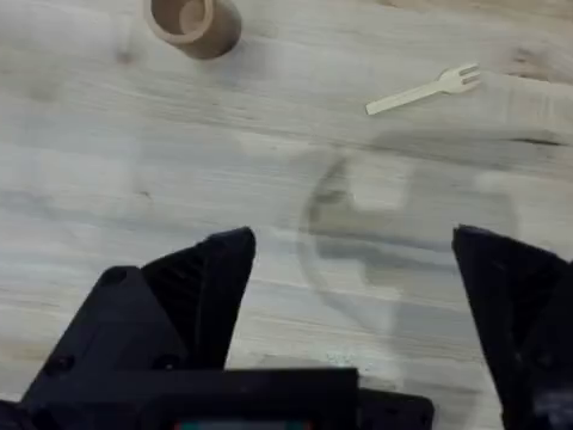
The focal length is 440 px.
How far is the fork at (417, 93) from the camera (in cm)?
41.8
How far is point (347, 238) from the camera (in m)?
0.434
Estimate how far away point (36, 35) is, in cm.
41.6
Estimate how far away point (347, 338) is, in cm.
44.6
